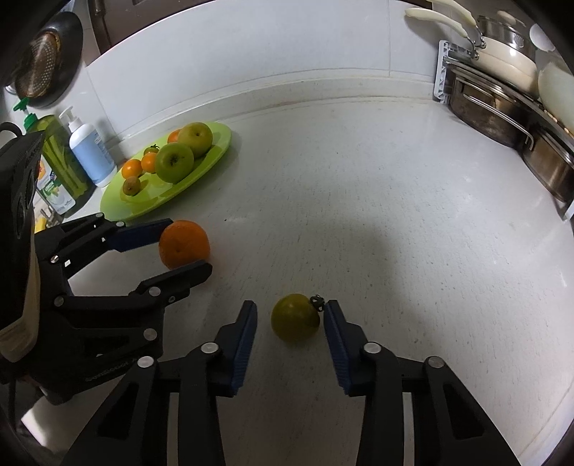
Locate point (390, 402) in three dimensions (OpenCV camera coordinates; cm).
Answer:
(3.0, 4.7, 4.9)

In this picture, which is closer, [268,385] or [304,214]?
[268,385]

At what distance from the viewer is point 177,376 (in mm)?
63

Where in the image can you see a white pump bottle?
(88, 152)

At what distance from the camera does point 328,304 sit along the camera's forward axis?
11.4 cm

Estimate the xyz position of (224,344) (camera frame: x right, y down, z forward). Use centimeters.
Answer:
(-2.7, 4.0, 8.1)

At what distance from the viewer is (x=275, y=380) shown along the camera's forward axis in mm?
117

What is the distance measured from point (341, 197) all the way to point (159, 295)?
16.6 cm

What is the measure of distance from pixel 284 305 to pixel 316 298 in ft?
0.062

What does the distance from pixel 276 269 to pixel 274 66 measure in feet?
1.225

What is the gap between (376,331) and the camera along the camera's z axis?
0.414 ft

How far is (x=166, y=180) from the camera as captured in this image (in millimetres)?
223

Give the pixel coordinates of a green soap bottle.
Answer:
(59,165)

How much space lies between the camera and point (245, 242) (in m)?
0.180

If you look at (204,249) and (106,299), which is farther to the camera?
(204,249)

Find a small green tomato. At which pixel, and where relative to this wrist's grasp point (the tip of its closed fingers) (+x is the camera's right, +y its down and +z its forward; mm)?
(295,317), offset (2, 2, -14)

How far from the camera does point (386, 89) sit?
35.0 cm

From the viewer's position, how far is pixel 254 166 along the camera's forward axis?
24.3 centimetres

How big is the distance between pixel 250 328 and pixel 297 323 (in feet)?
0.089
